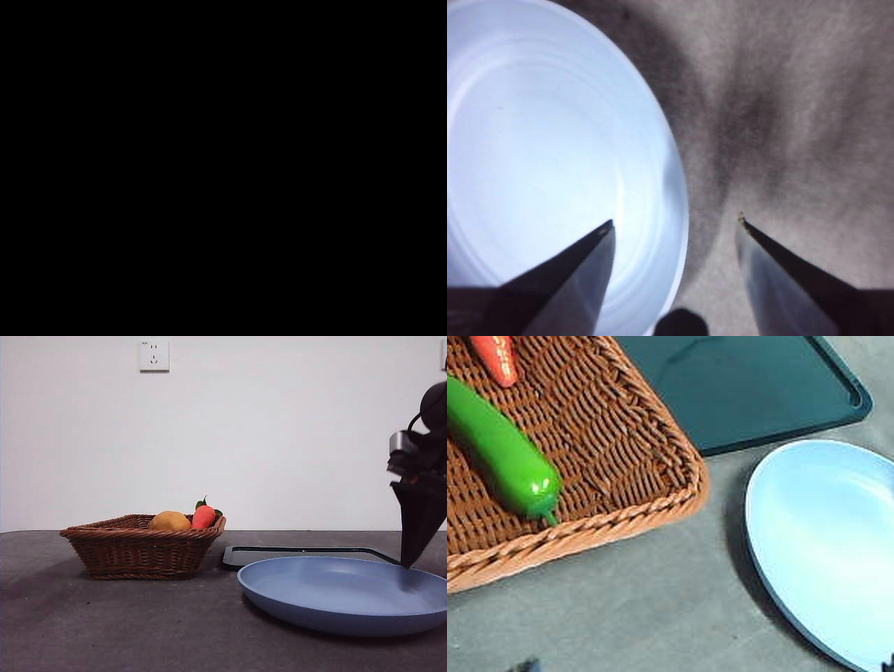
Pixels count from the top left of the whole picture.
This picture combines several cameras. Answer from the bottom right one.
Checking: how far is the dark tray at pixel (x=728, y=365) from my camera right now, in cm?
56.3
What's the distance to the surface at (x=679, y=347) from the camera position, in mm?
554
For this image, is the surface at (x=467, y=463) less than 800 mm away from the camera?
Yes.
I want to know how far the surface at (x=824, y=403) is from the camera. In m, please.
0.579
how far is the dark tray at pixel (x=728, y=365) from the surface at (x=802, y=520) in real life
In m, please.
0.152
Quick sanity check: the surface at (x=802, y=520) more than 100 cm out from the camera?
No.
